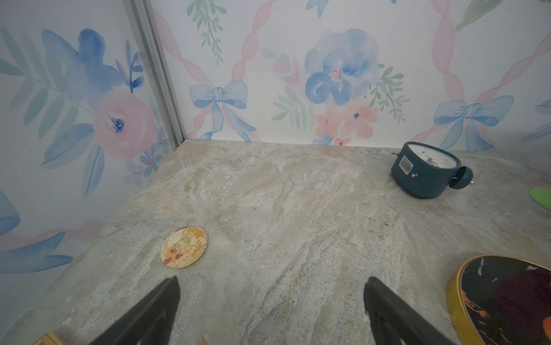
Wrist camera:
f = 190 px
lateral correction for the small clock: right
gripper advance to level with the small clock: 203 mm
